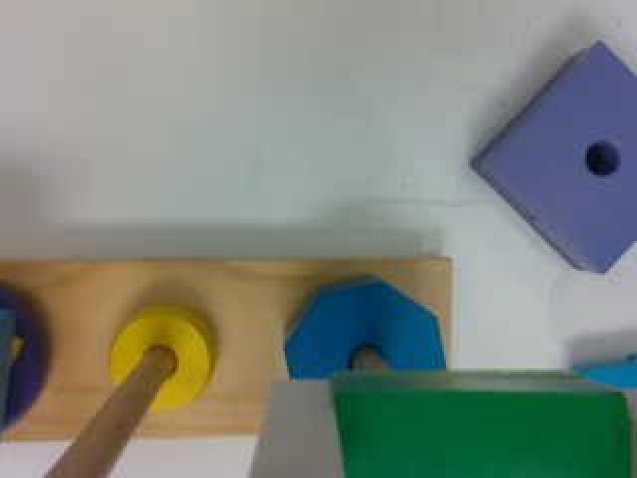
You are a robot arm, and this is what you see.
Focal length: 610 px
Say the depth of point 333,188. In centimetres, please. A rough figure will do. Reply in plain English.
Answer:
In camera coordinates, point 333,188 has a depth of 31 cm.
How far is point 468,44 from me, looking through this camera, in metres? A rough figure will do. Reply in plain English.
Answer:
Point 468,44 has a depth from the camera of 0.31 m.
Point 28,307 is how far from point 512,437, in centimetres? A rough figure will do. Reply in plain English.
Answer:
The real-world distance between point 512,437 and point 28,307 is approximately 25 cm.
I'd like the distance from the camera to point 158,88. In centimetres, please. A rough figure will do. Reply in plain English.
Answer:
The depth of point 158,88 is 31 cm.
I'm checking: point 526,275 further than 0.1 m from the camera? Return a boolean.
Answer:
True
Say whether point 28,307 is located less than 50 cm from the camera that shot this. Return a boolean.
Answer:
True
